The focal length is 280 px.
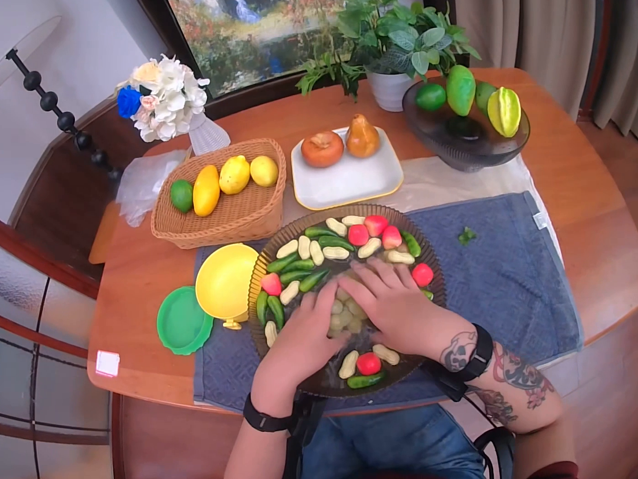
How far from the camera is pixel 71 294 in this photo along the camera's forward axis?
3.052 feet

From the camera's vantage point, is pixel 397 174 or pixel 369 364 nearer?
pixel 369 364

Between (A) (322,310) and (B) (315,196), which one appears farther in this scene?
(B) (315,196)

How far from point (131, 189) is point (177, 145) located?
7.39 inches

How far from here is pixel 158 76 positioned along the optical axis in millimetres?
399

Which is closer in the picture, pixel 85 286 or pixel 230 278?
pixel 230 278

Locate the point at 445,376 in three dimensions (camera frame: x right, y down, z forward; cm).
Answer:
(14.6, 15.0, 26.4)

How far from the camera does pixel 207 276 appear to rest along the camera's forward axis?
0.447 meters

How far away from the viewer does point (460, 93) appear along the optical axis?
450 mm

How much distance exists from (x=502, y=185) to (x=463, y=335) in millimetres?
361

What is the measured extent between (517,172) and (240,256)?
1.865 feet

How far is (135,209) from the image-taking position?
0.611 meters

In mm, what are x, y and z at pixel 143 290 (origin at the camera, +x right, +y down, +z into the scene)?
(-375, 113, 515)

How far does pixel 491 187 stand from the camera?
18.26 inches

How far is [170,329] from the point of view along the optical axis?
45.8 centimetres

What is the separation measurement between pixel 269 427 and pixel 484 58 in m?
1.250

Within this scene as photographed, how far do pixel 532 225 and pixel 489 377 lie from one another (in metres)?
0.320

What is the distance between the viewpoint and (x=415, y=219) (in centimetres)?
47.3

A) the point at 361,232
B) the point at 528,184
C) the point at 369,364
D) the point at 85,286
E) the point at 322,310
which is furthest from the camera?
the point at 85,286

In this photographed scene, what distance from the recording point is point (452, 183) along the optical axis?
1.627ft

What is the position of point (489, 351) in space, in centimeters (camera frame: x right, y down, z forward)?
(18.1, 11.4, 23.7)

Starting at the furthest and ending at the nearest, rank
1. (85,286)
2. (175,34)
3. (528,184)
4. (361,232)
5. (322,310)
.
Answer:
(85,286)
(175,34)
(528,184)
(361,232)
(322,310)

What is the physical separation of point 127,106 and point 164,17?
1.686 feet
